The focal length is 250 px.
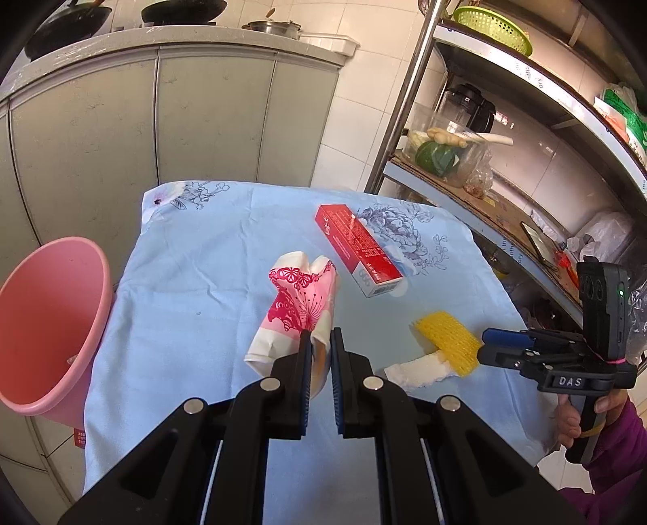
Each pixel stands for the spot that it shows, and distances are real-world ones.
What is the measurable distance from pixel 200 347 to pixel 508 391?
12.86 inches

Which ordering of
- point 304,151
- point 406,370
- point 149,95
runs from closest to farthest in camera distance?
point 406,370 < point 149,95 < point 304,151

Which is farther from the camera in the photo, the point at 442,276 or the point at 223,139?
the point at 223,139

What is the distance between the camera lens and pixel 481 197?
534 mm

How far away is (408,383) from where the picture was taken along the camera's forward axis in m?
0.18

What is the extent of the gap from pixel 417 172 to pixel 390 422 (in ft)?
1.91

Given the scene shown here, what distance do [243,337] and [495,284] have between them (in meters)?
0.37

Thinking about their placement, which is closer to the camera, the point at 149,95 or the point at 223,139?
the point at 149,95

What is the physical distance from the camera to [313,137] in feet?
3.31

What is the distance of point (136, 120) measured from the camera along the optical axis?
38.8cm

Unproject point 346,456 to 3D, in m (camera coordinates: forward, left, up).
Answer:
(0.145, -0.017, -0.133)

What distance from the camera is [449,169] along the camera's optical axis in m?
0.51

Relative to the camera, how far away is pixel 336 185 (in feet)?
3.81

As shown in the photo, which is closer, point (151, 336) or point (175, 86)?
point (151, 336)

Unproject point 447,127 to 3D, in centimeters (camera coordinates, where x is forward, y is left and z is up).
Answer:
(45.2, -28.9, 34.1)

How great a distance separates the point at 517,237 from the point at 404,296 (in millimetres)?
405

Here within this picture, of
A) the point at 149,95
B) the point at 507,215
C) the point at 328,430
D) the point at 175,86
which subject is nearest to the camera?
the point at 328,430

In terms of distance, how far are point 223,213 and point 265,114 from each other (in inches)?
25.14

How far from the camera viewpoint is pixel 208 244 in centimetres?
25.6

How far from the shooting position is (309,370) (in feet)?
0.31

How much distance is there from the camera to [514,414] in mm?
186

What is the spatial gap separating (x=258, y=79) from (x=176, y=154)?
1.145 ft

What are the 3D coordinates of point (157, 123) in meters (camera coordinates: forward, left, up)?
(0.444, 0.423, 0.384)
